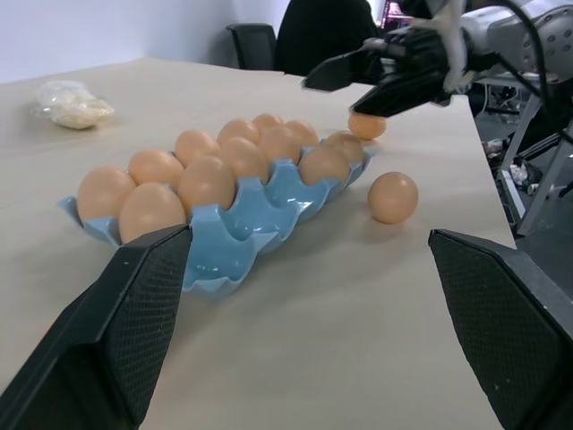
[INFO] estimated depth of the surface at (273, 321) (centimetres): 19.6
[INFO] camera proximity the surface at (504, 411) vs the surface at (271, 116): surface at (504, 411)
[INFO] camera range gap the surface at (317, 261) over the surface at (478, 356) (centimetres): 16.5
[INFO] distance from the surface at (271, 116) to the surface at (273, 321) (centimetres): 22.7
